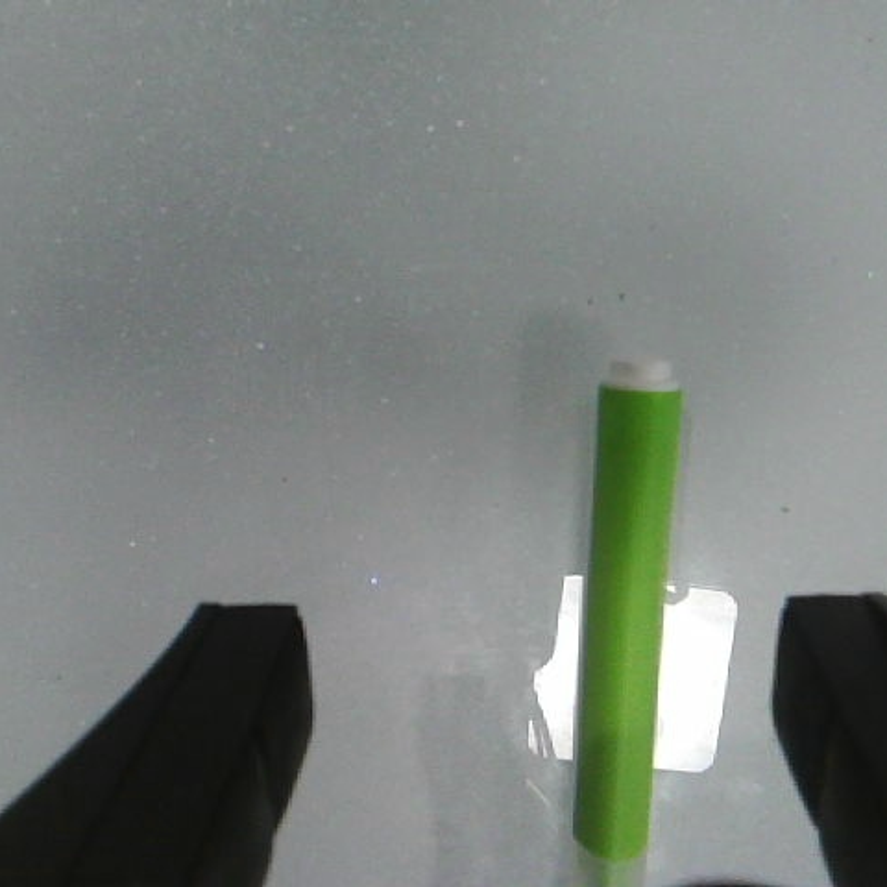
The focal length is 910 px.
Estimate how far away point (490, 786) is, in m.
0.190
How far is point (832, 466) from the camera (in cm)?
18.3
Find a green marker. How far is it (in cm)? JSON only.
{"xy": [642, 396], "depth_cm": 16.6}
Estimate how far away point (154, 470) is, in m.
0.180
